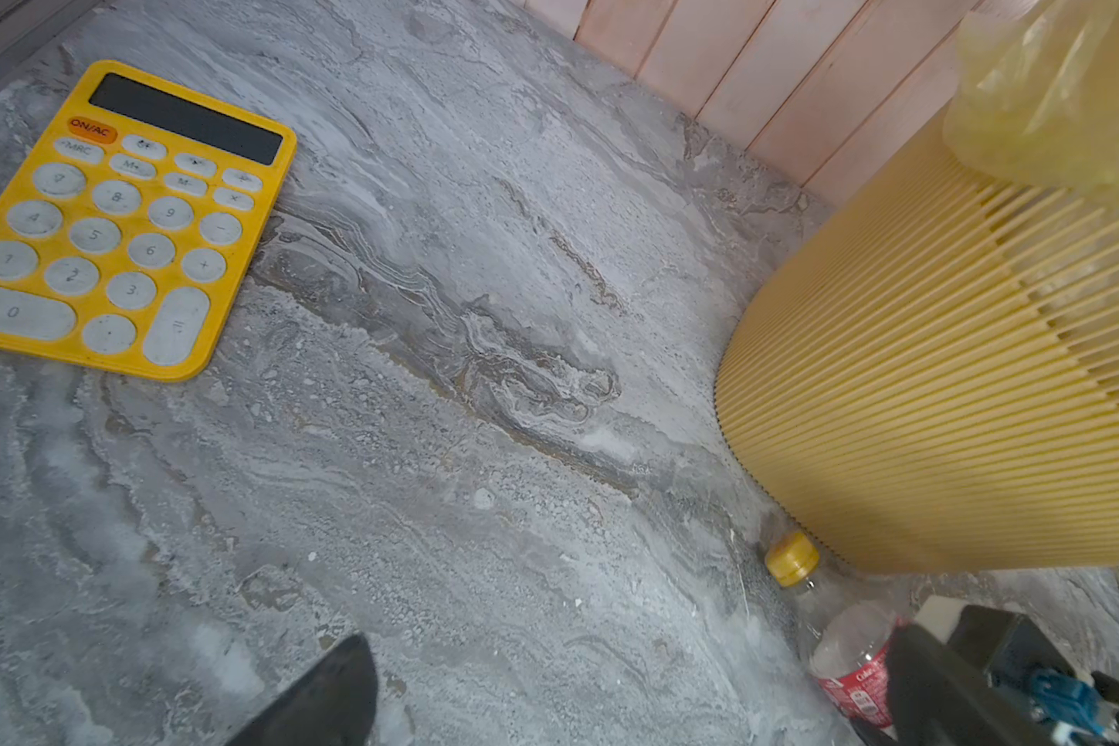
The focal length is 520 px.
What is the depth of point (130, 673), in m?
0.188
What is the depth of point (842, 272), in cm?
27.5
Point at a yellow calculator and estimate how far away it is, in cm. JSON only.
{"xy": [98, 272], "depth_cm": 22.0}
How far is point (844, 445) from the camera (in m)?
0.288
